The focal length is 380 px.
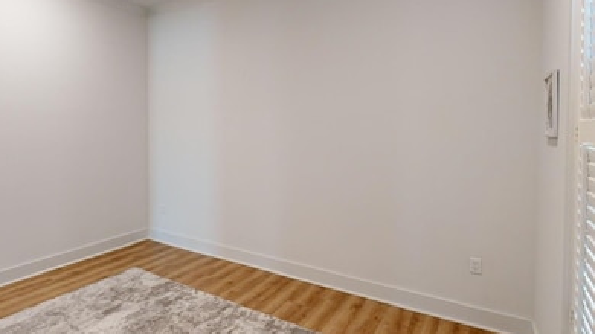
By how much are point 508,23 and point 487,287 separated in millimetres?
1753

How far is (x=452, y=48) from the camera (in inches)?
111

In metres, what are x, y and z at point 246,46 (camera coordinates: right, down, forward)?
(-0.52, -1.19, 3.58)

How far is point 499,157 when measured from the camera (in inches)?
110

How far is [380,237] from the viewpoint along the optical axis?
10.5ft

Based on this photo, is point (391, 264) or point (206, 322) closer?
point (206, 322)

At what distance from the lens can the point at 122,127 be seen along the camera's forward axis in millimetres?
3957

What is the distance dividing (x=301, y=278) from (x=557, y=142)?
2.24 metres

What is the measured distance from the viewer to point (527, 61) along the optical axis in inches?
104

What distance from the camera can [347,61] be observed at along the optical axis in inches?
125

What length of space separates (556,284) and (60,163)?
372 centimetres

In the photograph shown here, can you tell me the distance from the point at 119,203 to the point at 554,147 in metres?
3.78

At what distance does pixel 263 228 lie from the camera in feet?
12.2

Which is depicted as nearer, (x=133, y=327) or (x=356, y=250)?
(x=133, y=327)

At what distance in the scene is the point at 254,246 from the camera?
3.77m

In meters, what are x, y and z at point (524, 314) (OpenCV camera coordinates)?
(1.39, 0.93, 2.84)

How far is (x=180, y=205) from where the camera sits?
4.16 m

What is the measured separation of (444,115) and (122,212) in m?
3.35

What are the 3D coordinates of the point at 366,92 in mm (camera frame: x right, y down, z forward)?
(515, -607, 3119)

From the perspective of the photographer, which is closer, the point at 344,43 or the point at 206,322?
the point at 206,322

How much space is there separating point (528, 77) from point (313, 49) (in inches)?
59.3
